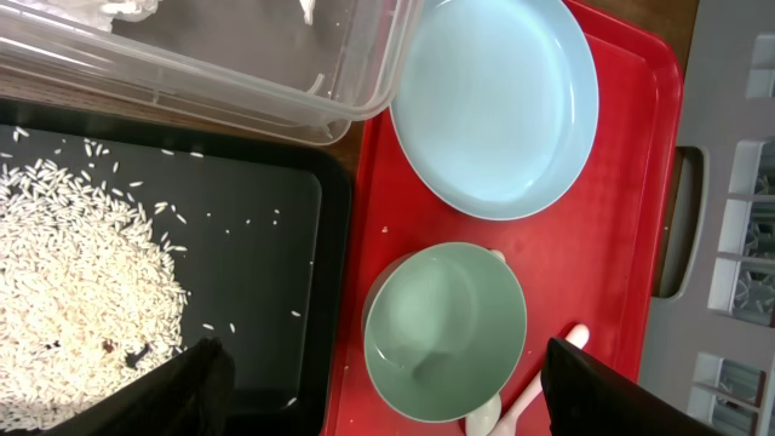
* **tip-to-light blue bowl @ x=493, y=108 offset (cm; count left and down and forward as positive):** [-8.3, -1.5, 24.4]
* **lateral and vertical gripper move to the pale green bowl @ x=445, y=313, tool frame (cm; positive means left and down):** [-4.4, 12.7]
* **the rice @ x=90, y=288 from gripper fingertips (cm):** 21.2
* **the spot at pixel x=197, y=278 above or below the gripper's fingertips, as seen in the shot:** above
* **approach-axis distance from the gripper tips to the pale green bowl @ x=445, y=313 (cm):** 17.0
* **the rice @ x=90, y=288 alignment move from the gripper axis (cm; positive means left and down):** [17.0, 6.2]
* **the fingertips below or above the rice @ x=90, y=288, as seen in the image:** below
